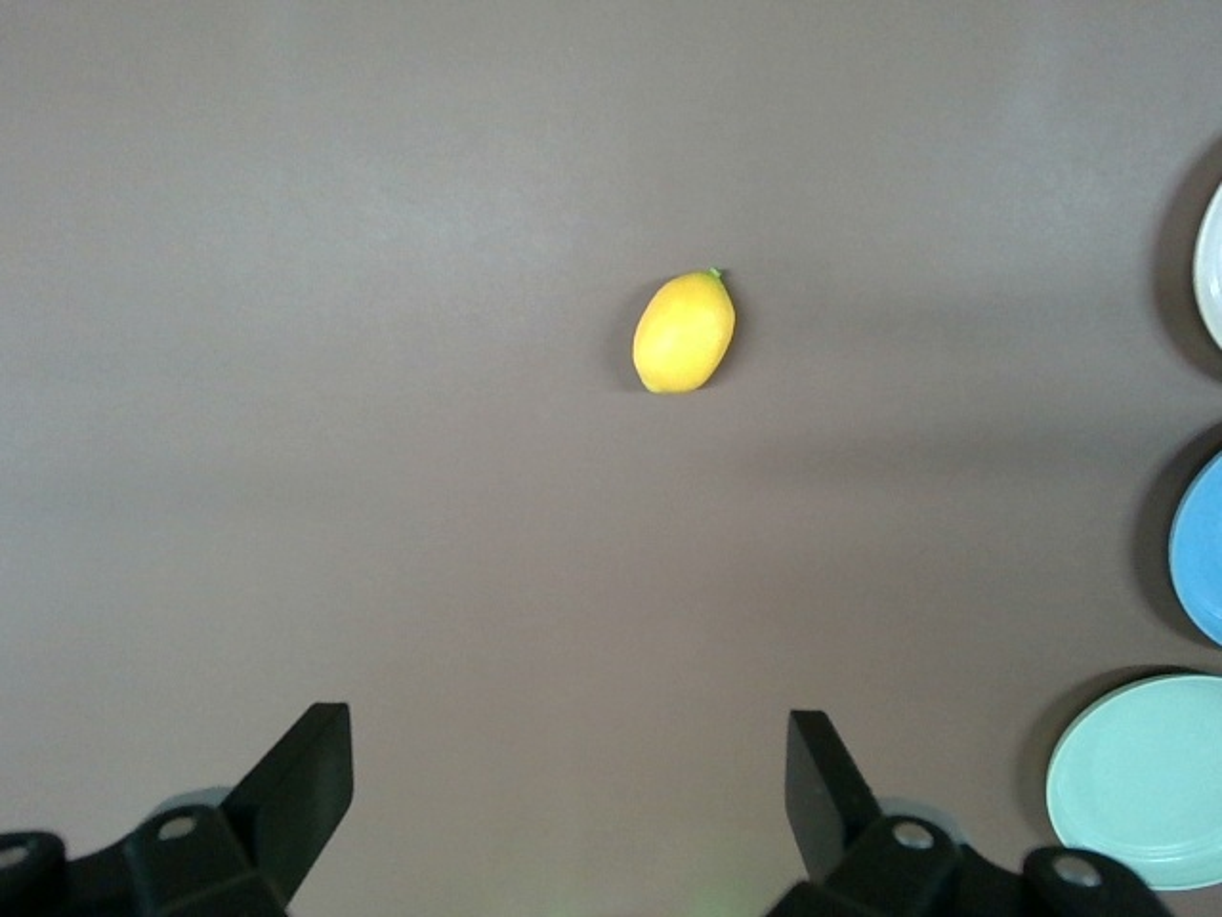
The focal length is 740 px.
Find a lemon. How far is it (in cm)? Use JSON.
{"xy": [684, 331], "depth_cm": 49.4}
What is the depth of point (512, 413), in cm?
57.3
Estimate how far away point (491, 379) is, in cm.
56.8
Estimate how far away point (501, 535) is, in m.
0.599
